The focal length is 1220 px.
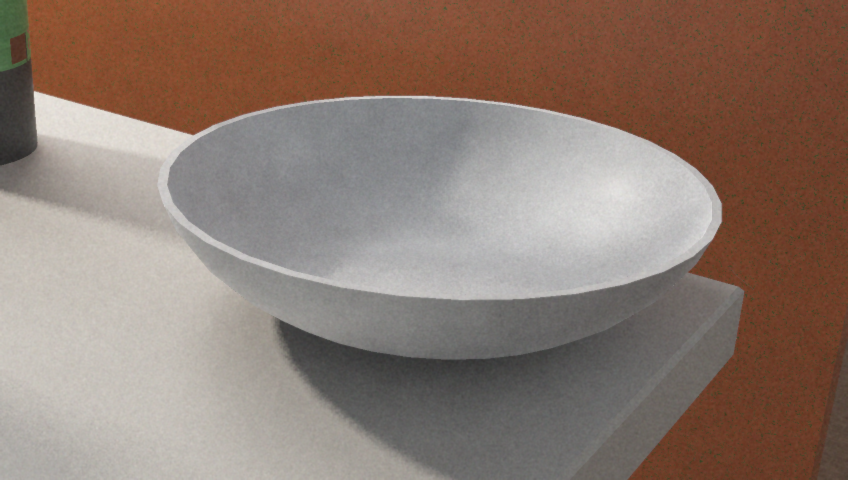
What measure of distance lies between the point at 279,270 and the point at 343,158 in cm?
14.8

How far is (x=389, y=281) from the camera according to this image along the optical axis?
16.51 inches

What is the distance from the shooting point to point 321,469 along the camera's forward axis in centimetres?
32.1

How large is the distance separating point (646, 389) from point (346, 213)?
0.143m

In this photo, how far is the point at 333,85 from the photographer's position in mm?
708

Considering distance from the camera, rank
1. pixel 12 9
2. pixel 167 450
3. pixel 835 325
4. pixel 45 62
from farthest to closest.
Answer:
pixel 45 62, pixel 835 325, pixel 12 9, pixel 167 450

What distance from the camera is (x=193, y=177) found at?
41.6cm

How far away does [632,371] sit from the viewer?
1.241 ft

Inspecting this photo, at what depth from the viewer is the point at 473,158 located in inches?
18.90

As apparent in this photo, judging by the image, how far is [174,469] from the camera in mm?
318

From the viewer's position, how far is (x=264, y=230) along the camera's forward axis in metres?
0.432

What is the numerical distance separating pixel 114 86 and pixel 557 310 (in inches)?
21.52

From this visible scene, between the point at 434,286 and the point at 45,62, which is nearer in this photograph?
the point at 434,286

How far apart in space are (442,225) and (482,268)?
0.123 ft

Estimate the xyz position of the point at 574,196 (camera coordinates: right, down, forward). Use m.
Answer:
(0.057, -0.016, 0.459)

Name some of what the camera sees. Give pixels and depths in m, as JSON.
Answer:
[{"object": "bowl", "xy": [438, 221], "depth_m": 0.466}]

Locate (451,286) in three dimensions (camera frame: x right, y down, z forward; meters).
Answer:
(0.009, 0.016, 0.418)

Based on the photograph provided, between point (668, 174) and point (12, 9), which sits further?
point (12, 9)
